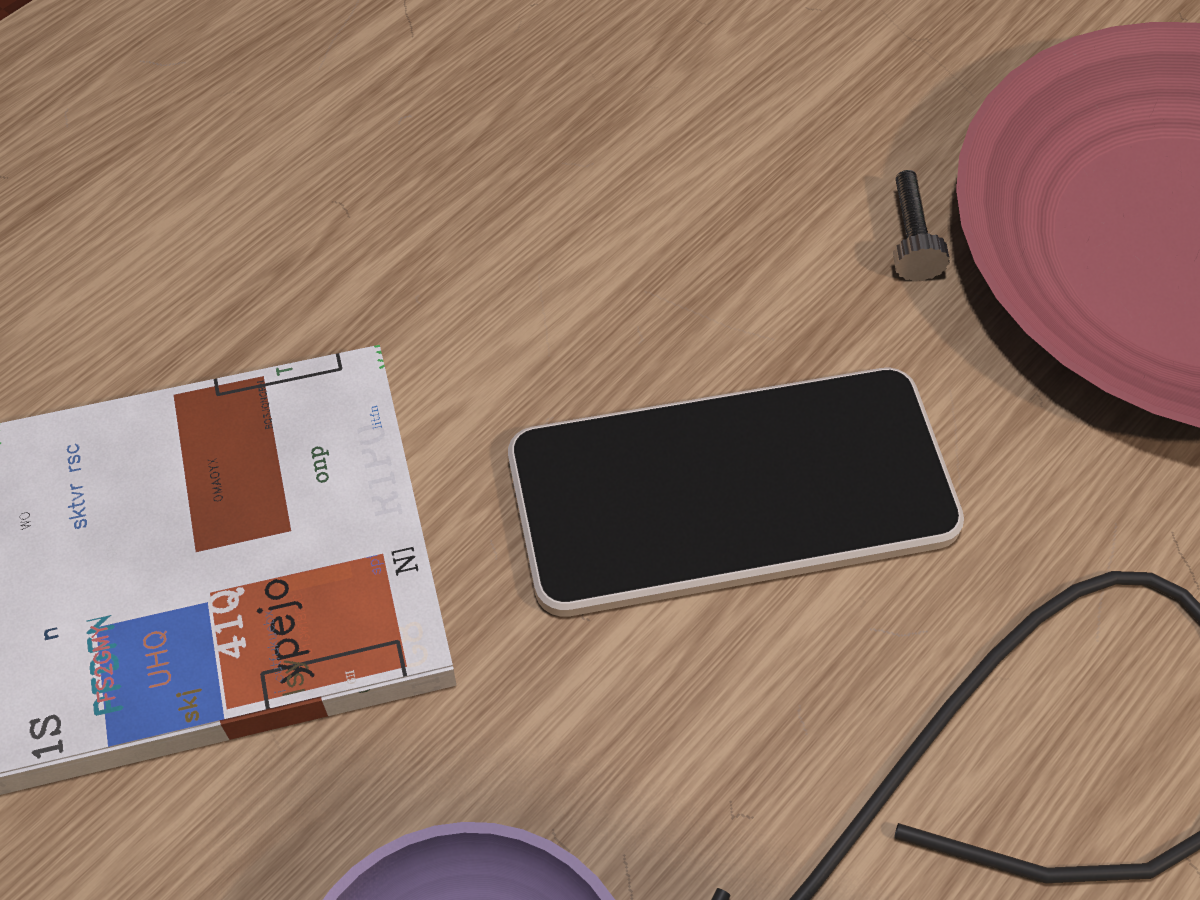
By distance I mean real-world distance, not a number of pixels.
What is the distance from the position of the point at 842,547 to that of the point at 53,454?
0.256m

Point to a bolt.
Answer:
(918, 243)

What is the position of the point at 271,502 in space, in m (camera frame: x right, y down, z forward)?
(-0.105, 0.017, 0.479)

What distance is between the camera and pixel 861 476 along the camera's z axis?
49.3cm

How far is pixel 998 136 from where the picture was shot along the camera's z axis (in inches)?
21.79

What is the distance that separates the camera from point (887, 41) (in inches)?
23.82

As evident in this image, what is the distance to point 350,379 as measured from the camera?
0.503 m

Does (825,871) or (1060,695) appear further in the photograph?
(1060,695)

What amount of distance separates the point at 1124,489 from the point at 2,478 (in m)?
0.367

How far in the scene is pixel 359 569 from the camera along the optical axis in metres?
0.468

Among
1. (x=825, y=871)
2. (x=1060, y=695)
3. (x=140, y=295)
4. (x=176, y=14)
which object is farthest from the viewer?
(x=176, y=14)

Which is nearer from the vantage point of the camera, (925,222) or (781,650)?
(781,650)

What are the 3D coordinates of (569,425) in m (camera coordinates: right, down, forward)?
(-0.010, -0.008, 0.502)

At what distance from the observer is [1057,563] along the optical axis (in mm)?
487

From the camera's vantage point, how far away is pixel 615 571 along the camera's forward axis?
0.475m

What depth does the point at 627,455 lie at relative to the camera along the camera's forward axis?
0.496 m

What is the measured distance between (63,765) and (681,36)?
0.361m

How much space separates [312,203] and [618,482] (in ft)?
0.548
